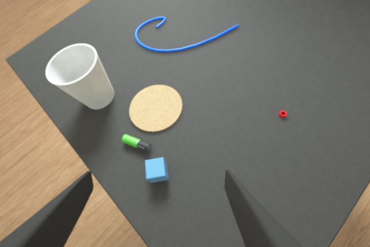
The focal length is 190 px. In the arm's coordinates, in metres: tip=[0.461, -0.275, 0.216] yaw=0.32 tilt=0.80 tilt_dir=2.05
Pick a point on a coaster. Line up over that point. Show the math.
Coaster: at (156, 108)
Spot straight below the gripper: (182, 199)
Offset right in the image ≈ -0.043 m
Offset up in the image ≈ 0.156 m
Image right, in the arm's axes = (cos(yaw), sin(yaw)) = (cos(0.32), sin(0.32)) = (0.949, 0.315)
Image up, in the arm's axes = (-sin(yaw), cos(yaw)) = (-0.315, 0.949)
Move = offset right × image right + offset up × image up = -0.043 × (0.949, 0.315) + 0.156 × (-0.315, 0.949) = (-0.090, 0.134) m
Target = tip + move = (0.461, -0.275) + (-0.090, 0.134) = (0.371, -0.141) m
Length of the move = √((-0.090)² + 0.134²) = 0.161 m
Lined up before the move (within 0.02 m)? 0.161 ≥ 0.02, so no
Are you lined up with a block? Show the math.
Block: at (156, 170)
Spot straight below the gripper: (182, 199)
Offset right in the image ≈ -0.034 m
Offset up in the image ≈ 0.038 m
Image right, in the arm's axes = (cos(yaw), sin(yaw)) = (cos(0.32), sin(0.32)) = (0.949, 0.315)
Image up, in the arm's axes = (-sin(yaw), cos(yaw)) = (-0.315, 0.949)
Move = offset right × image right + offset up × image up = -0.034 × (0.949, 0.315) + 0.038 × (-0.315, 0.949) = (-0.044, 0.025) m
Target = tip + move = (0.461, -0.275) + (-0.044, 0.025) = (0.417, -0.250) m
Length of the move = √((-0.044)² + 0.025²) = 0.051 m
Lined up (within 0.02 m)? 0.051 ≥ 0.02, so no
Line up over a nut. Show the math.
Nut: at (283, 113)
Spot straight below the gripper: (182, 199)
Offset right in the image ≈ 0.167 m
Offset up in the image ≈ 0.126 m
Image right, in the arm's axes = (cos(yaw), sin(yaw)) = (cos(0.32), sin(0.32)) = (0.949, 0.315)
Image up, in the arm's axes = (-sin(yaw), cos(yaw)) = (-0.315, 0.949)
Move = offset right × image right + offset up × image up = 0.167 × (0.949, 0.315) + 0.126 × (-0.315, 0.949) = (0.119, 0.172) m
Target = tip + move = (0.461, -0.275) + (0.119, 0.172) = (0.580, -0.103) m
Length of the move = √(0.119² + 0.172²) = 0.209 m
Lined up before the move (within 0.02 m)? 0.209 ≥ 0.02, so no
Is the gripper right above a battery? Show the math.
Battery: at (137, 143)
Spot straight below the gripper: (182, 199)
Offset right in the image ≈ -0.070 m
Offset up in the image ≈ 0.087 m
Image right, in the arm's axes = (cos(yaw), sin(yaw)) = (cos(0.32), sin(0.32)) = (0.949, 0.315)
Image up, in the arm's axes = (-sin(yaw), cos(yaw)) = (-0.315, 0.949)
Move = offset right × image right + offset up × image up = -0.070 × (0.949, 0.315) + 0.087 × (-0.315, 0.949) = (-0.094, 0.061) m
Target = tip + move = (0.461, -0.275) + (-0.094, 0.061) = (0.367, -0.214) m
Length of the move = √((-0.094)² + 0.061²) = 0.112 m
Lined up (within 0.02 m)? 0.112 ≥ 0.02, so no
